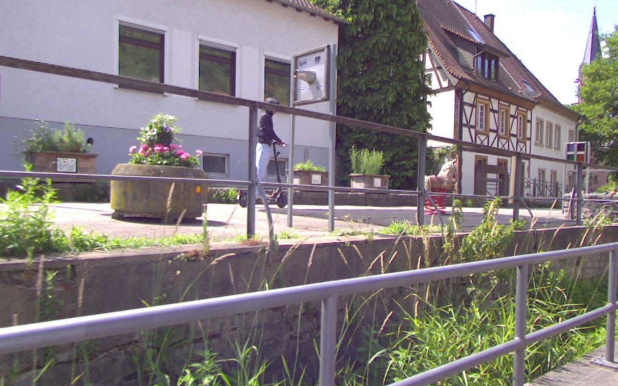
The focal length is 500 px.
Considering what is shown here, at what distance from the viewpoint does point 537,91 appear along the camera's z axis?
29036 millimetres

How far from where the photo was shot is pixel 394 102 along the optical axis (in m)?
20.1

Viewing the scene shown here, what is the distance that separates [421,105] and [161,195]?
17.9 m

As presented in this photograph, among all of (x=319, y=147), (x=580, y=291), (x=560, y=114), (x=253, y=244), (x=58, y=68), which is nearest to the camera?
(x=58, y=68)

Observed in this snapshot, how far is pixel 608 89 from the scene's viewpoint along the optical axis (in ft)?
117

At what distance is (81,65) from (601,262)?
7.80m

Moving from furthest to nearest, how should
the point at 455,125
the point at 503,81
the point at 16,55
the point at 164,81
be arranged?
the point at 503,81 → the point at 455,125 → the point at 164,81 → the point at 16,55

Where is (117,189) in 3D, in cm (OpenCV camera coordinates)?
(-190, -4, 481)

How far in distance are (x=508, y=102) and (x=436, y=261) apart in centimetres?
2407

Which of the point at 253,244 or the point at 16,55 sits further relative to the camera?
the point at 253,244

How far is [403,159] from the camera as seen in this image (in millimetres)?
19815

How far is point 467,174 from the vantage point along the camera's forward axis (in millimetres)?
23812

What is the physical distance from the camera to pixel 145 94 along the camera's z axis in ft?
45.7

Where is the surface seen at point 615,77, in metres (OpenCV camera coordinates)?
(21.32, -7.76, 36.50)

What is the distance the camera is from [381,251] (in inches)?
170

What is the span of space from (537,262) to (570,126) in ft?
106

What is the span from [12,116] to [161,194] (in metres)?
9.21

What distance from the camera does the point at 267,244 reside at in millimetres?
3418

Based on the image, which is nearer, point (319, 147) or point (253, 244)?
point (253, 244)

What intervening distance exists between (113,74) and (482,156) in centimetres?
2382

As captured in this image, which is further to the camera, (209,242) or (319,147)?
(319,147)

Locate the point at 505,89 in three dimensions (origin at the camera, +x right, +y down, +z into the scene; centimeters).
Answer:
(980, -495, 2581)

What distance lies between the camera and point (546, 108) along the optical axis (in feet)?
99.7
